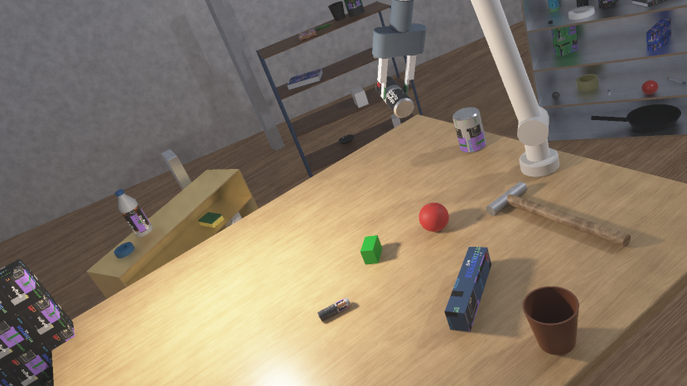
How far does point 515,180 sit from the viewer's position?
126.6 cm

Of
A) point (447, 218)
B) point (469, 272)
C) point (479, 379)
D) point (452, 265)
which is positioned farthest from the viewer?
point (447, 218)

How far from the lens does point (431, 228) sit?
46.10 inches

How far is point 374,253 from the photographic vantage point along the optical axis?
1.159 m

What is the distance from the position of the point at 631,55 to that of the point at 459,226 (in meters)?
1.807

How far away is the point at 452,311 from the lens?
908 mm

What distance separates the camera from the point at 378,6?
109.34 inches

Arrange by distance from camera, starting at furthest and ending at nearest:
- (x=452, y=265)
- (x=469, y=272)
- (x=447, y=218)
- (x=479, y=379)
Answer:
(x=447, y=218), (x=452, y=265), (x=469, y=272), (x=479, y=379)

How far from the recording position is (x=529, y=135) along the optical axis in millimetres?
1196

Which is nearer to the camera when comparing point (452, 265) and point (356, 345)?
point (356, 345)

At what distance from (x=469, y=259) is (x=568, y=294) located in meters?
0.221

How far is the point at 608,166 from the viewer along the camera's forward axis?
1.188 m

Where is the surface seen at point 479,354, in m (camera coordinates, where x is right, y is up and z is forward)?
(0.231, -0.274, 0.874)

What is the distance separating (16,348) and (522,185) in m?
1.286

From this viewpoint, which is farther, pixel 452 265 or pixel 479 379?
pixel 452 265

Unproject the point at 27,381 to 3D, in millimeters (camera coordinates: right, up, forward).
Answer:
(-798, -477, 1303)

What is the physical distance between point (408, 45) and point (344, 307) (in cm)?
61.2

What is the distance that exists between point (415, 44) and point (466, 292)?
0.590 m

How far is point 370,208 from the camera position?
54.30 inches

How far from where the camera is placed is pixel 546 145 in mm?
1223

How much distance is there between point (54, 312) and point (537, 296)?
1.139 meters

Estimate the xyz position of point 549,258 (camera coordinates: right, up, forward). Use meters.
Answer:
(0.403, -0.128, 1.008)
